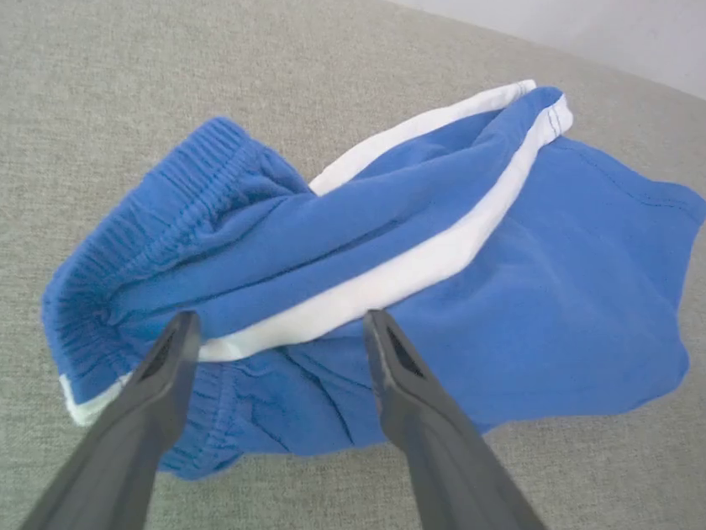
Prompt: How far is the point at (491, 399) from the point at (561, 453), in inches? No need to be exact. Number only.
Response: 3

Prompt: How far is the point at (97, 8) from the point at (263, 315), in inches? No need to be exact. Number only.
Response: 8

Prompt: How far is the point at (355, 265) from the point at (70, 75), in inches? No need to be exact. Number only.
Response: 6

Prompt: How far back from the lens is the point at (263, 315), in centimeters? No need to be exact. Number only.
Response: 12

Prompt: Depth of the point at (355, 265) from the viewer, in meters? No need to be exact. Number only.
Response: 0.13

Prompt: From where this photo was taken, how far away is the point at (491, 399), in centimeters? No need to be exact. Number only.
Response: 14

